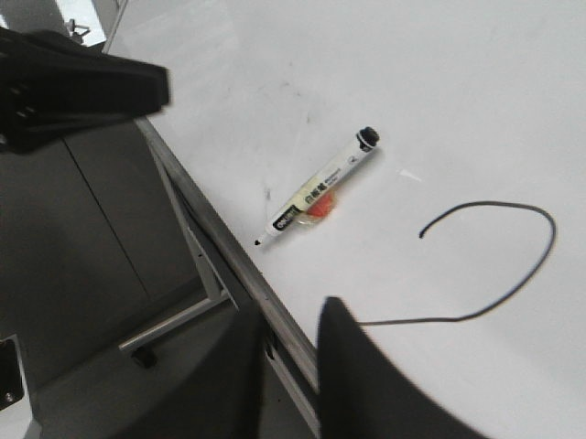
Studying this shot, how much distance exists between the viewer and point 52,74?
201 mm

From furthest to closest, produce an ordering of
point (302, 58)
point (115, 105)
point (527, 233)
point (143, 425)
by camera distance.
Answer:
point (302, 58) → point (527, 233) → point (115, 105) → point (143, 425)

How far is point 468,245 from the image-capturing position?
0.260 metres

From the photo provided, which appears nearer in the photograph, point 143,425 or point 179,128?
point 143,425

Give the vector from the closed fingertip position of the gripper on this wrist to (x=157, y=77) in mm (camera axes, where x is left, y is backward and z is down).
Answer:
(68, -103, -97)

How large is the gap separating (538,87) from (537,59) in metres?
0.016

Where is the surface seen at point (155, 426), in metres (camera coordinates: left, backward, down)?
(0.020, -0.063, 0.030)

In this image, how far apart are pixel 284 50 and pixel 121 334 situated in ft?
3.842

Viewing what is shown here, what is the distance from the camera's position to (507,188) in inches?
9.84

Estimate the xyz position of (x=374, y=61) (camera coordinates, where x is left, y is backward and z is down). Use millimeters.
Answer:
(-58, -336, -111)

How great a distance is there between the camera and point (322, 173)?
1.051ft

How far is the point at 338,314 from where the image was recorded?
0.101 metres

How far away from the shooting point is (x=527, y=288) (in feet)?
0.768

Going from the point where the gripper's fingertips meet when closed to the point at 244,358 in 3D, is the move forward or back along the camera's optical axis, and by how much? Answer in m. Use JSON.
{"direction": "back", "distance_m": 0.035}

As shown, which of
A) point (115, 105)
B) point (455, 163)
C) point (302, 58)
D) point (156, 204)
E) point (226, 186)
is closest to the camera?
point (115, 105)

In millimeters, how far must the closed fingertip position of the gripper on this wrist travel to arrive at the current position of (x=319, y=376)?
13

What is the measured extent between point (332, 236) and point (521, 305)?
139 mm

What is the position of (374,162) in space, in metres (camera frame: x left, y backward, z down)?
(-0.056, -0.320, -0.034)

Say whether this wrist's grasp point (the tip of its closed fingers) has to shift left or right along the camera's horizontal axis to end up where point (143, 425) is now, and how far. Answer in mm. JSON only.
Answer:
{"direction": "left", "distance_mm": 22}

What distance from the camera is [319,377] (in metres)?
0.108

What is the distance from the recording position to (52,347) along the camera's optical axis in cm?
123.9

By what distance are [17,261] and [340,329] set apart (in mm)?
1142

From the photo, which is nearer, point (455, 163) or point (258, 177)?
point (455, 163)

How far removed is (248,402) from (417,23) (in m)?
0.303

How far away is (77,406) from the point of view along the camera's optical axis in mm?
1258

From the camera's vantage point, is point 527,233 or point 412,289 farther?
point 412,289

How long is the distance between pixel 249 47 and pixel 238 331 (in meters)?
0.415
